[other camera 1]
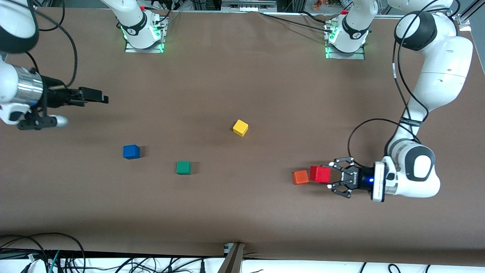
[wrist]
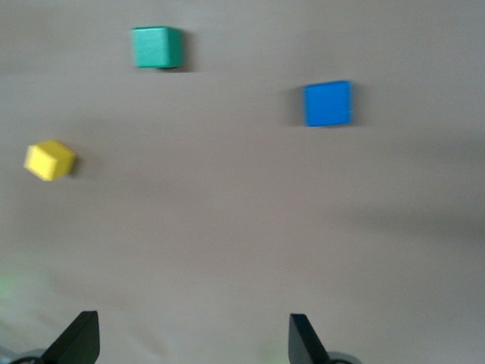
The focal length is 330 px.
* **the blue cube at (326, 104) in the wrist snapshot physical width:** 0.055 meters
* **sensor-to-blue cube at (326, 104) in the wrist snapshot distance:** 0.392 meters
